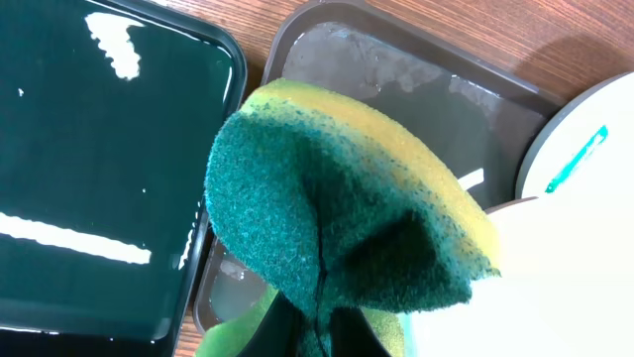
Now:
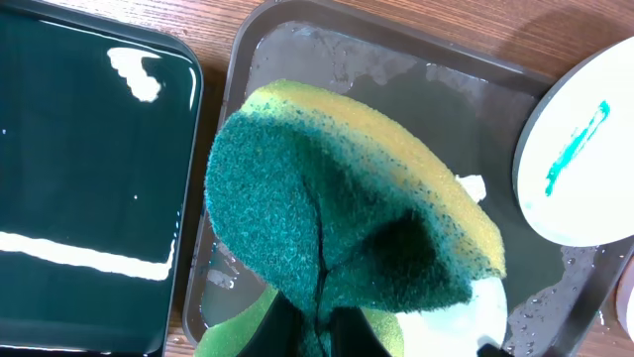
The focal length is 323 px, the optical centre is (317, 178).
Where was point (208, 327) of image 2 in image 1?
on the gripper
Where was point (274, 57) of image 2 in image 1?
[309, 55]
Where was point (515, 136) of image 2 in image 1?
[522, 150]
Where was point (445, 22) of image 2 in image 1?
[472, 37]
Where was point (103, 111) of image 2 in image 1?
[131, 95]
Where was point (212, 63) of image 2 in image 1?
[250, 58]
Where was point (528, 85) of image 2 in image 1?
[540, 105]
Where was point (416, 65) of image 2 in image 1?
[441, 76]
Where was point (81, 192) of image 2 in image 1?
[100, 177]
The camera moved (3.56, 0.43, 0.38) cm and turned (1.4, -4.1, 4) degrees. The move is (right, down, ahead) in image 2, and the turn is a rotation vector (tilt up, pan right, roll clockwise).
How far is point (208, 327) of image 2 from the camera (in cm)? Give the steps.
Match in image 1: it moves with the camera, so can't triangulate
Depth ≈ 7.7 cm
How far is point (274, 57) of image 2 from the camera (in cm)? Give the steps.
Match in image 1: (309, 55)
Lens distortion: small
Without the rotation = (309, 55) rotated by (-1.4, 4.1, -4) degrees = (324, 64)
Shift in x = 324 - 274 = 50 px
Pixels from centre = 324 - 317 = 7 px
Depth = (focal length * move right - pixels from centre * move ahead) / shift = (323 * 3.56 - 7 * 0.38) / 50 = (1149.88 - 2.66) / 50 = 1147.22 / 50 = 22.9 cm
